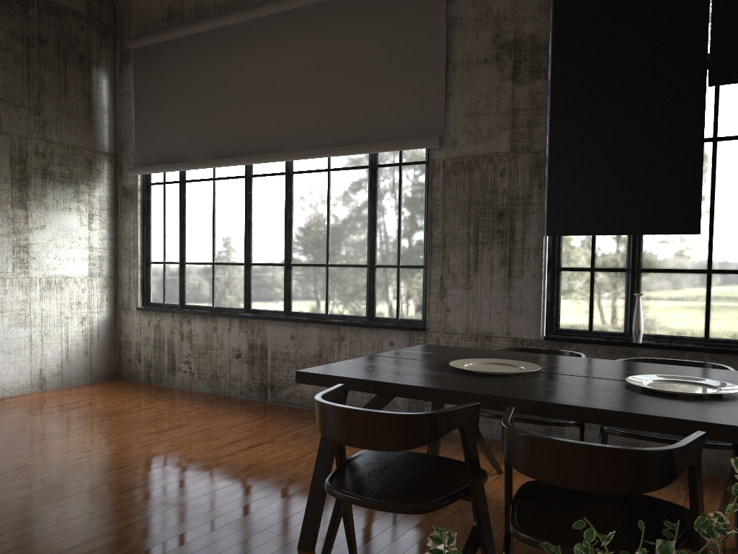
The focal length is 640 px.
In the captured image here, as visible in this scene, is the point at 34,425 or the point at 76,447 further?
the point at 34,425

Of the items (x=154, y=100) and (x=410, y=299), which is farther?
(x=154, y=100)

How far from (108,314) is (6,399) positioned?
172cm

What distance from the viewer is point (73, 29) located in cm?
800

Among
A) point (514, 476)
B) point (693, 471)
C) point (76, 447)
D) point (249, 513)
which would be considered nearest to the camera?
point (693, 471)

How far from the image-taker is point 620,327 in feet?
17.8

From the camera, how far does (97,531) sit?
3.76 meters

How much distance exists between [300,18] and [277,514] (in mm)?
5233

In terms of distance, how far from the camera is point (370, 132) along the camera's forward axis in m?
6.49

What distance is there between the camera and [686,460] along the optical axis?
88.4 inches

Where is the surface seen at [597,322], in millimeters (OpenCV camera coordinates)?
(1981, 218, 5531)

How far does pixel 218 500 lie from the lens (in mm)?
4293

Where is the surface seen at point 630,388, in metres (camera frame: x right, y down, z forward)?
(1.31, 0.45, 3.20)

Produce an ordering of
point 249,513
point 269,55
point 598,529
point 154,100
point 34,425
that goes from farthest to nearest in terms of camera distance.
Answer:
1. point 154,100
2. point 269,55
3. point 34,425
4. point 249,513
5. point 598,529

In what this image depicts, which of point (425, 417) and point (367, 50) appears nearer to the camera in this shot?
point (425, 417)

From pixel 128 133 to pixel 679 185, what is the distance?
6.75 metres

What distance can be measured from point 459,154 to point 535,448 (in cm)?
420

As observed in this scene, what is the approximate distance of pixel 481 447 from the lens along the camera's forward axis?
472 cm

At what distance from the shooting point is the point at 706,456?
503cm

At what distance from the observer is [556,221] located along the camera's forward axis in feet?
18.4

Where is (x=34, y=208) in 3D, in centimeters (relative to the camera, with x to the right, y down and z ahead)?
(-401, -107, 767)

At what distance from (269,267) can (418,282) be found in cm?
195

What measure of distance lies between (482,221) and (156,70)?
485 cm
